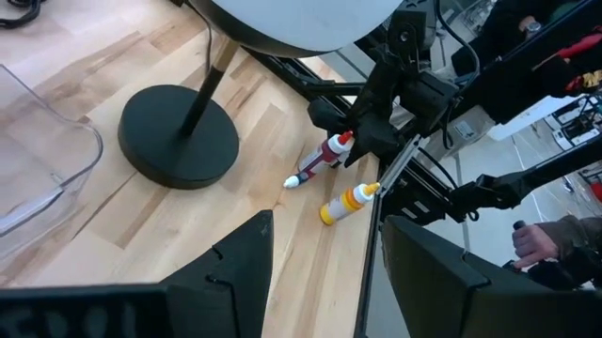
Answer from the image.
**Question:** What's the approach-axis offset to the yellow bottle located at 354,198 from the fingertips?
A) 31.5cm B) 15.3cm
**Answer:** A)

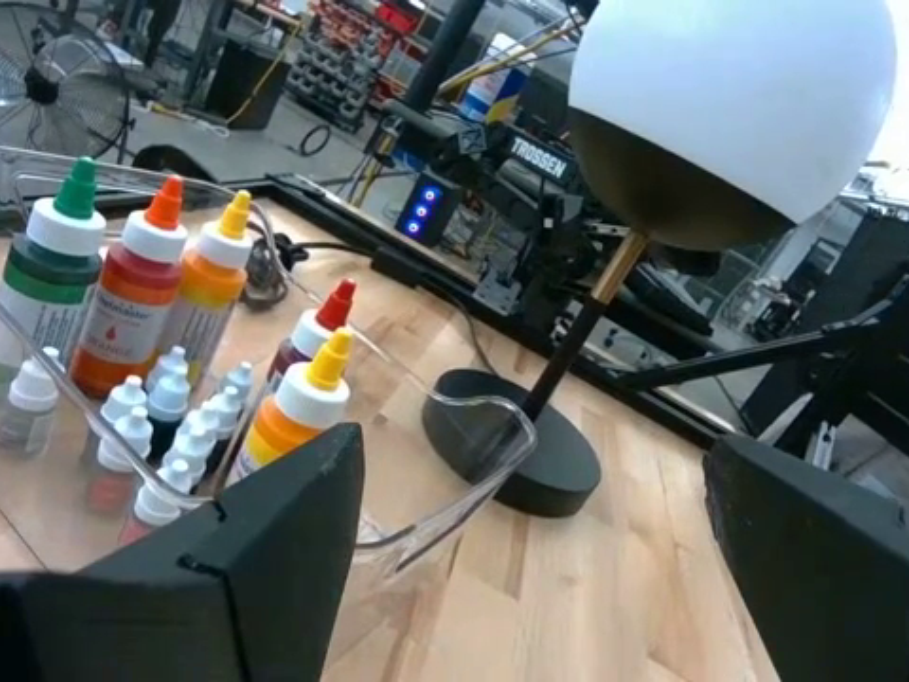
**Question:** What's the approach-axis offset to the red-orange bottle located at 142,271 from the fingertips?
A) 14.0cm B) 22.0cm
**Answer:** B)

